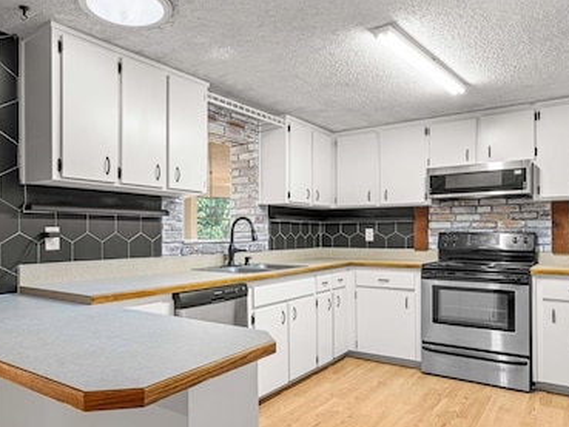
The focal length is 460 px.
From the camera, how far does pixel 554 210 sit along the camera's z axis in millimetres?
4034

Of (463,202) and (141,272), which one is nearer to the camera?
(141,272)

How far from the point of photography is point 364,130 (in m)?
4.67

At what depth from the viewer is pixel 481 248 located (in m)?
4.23

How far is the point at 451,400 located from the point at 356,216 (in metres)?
2.21

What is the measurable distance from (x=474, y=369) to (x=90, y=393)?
3434 mm

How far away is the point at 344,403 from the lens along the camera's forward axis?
3163 millimetres

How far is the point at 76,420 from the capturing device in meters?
1.42

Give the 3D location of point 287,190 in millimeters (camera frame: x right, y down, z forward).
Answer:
(15, -196, 4046)

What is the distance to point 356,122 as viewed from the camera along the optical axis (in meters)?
4.44

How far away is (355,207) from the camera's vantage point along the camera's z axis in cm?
478

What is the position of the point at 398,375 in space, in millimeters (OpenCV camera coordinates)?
(910, 1314, 3811)

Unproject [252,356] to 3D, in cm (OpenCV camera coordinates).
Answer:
(-9, 37, 119)

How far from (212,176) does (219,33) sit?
1.62 metres

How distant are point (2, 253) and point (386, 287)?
119 inches

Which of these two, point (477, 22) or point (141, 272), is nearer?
point (477, 22)

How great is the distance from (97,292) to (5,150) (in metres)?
0.93

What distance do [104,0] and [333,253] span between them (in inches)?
146

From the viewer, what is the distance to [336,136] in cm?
484

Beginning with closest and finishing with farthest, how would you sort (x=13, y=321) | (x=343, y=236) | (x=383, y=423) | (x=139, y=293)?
(x=13, y=321) → (x=139, y=293) → (x=383, y=423) → (x=343, y=236)

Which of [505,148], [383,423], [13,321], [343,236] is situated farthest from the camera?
[343,236]

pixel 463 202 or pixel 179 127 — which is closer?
pixel 179 127

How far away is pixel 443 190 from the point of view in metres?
4.18
